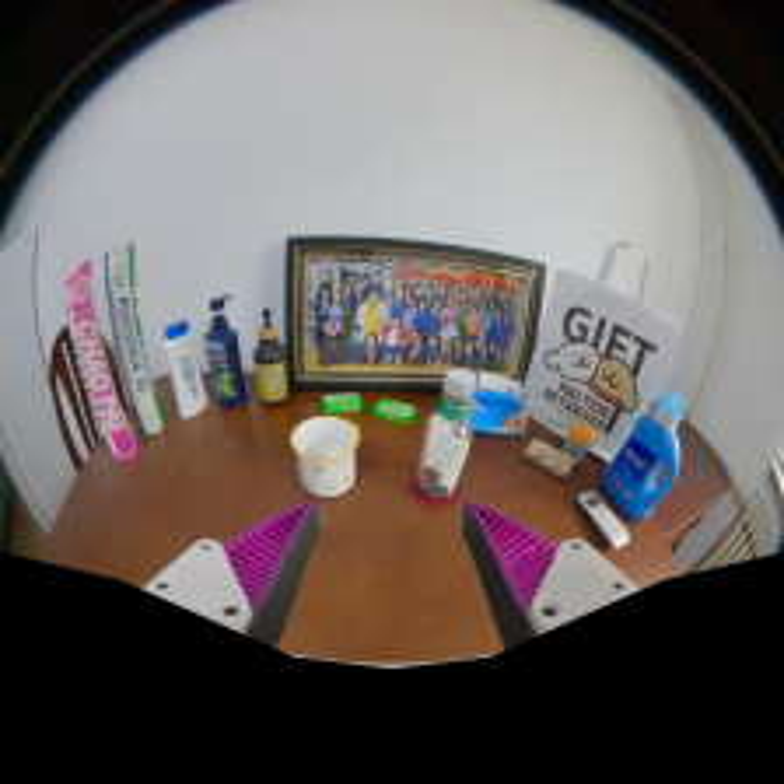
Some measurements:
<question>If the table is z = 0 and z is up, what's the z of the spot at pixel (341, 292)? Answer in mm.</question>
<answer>roughly 221mm</answer>
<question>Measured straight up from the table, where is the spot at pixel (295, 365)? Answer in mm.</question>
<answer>roughly 62mm</answer>
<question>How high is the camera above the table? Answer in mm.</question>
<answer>roughly 374mm</answer>
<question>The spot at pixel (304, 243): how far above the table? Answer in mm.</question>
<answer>roughly 329mm</answer>
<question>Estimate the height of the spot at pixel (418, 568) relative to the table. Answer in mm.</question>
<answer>roughly 0mm</answer>
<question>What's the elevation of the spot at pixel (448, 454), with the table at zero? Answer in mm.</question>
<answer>roughly 108mm</answer>
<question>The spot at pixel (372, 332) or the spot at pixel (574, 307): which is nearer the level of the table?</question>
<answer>the spot at pixel (372, 332)</answer>
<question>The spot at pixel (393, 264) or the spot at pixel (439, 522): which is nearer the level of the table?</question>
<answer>the spot at pixel (439, 522)</answer>
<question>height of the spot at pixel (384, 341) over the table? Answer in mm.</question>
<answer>roughly 118mm</answer>
